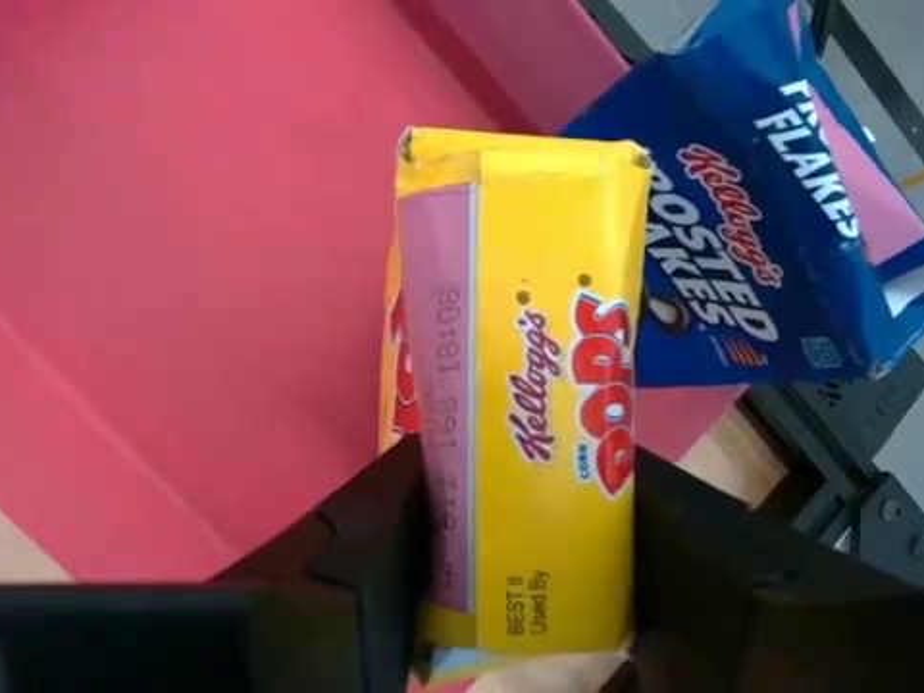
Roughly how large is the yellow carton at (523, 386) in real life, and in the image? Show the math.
True span ~ 6.5 cm
Opposite edges: (523, 135), (523, 657)
Apparent span = 657 - 135 = 522 px
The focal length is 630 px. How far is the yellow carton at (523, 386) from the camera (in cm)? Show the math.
Distance = focal length * true span / apparent span = 630 * 6.5 / 522 = 7.8 cm
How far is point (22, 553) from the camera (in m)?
0.192
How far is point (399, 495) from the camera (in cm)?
7.9
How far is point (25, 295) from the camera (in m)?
0.195
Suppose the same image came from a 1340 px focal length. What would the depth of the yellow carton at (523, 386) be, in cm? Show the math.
Distance = focal length * true span / apparent span = 1340 * 6.5 / 522 = 16.7 cm
